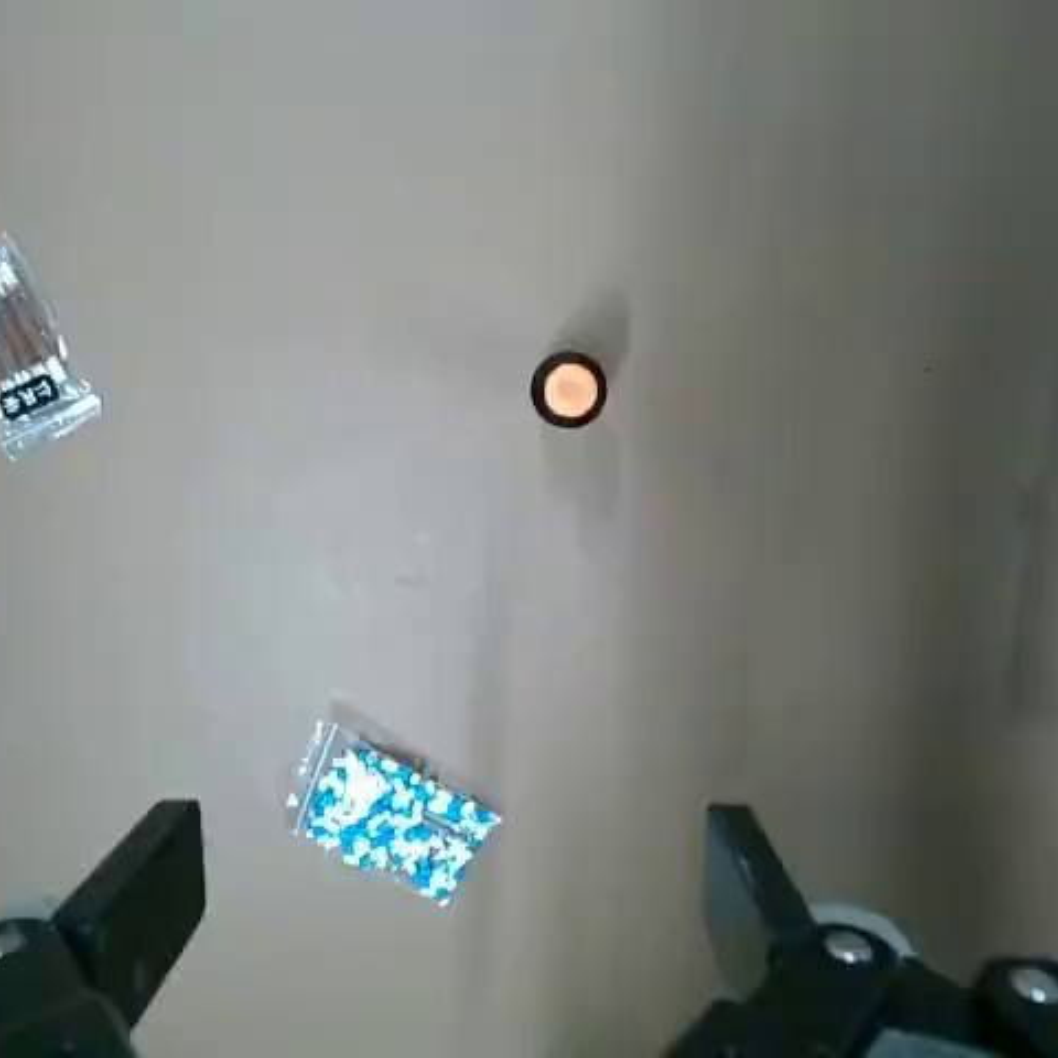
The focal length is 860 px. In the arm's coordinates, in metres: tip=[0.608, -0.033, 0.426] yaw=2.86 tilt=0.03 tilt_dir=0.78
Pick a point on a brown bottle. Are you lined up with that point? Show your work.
Brown bottle: pixel (567, 391)
Spot straight below the gripper: (512, 519)
Gap right in the picture ≈ 0.033 m
Gap up in the picture ≈ 0.083 m
Picture right, in the arm's axes = (cos(yaw), sin(yaw)) = (cos(2.86), sin(2.86)) = (-0.961, 0.278)
Picture up, in the arm's axes = (-sin(yaw), cos(yaw)) = (-0.278, -0.961)
Move = gap right * picture right + gap up * picture up = 0.033 * (-0.961, 0.278) + 0.083 * (-0.278, -0.961) = (-0.055, -0.071) m
Target = tip + move = (0.608, -0.033) + (-0.055, -0.071) = (0.553, -0.104) m
Length of the move = sqrt((-0.055)^2 + (-0.071)^2) = 0.090 m
Lined up (within 0.02 m)? 0.090 >= 0.02, so no
